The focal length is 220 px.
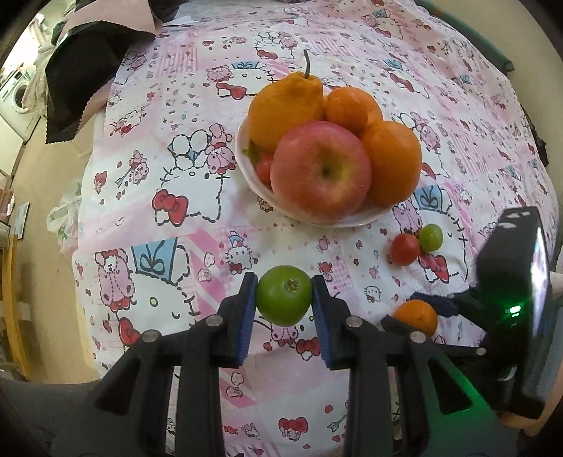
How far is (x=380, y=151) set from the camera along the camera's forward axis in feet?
0.532

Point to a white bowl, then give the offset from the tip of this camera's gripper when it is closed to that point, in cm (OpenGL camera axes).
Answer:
(355, 220), offset (6.8, 3.9, -6.4)

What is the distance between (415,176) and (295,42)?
16.41 inches

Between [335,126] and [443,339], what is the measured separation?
24.7 centimetres

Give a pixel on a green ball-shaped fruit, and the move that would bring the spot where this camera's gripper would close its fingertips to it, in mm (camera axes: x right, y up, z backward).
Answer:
[430, 237], offset (165, 21, -71)

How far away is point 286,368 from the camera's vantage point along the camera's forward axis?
159 mm

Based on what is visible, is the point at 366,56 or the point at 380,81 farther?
the point at 366,56

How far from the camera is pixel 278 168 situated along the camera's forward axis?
0.155 meters

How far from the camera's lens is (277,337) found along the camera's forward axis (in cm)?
16.7

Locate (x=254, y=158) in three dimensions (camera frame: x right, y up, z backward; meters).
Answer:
(-0.030, 0.072, -0.225)

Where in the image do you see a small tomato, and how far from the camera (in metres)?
[405,249], 0.195 metres

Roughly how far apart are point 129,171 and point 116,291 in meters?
0.147

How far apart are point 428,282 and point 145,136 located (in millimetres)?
398

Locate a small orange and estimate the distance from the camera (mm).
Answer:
(417, 316), 152 mm

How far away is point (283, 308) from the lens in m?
0.101

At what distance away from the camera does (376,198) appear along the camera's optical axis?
189 millimetres

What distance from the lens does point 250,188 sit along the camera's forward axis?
215 millimetres

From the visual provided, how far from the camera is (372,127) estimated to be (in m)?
0.168

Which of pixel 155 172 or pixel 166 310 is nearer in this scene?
pixel 166 310

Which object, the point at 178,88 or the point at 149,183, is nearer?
the point at 149,183

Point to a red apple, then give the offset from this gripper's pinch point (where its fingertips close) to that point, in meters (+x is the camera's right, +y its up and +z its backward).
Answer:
(322, 171), offset (0.028, 0.073, -0.020)

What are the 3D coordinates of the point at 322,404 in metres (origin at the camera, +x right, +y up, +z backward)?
(0.036, -0.164, -0.146)
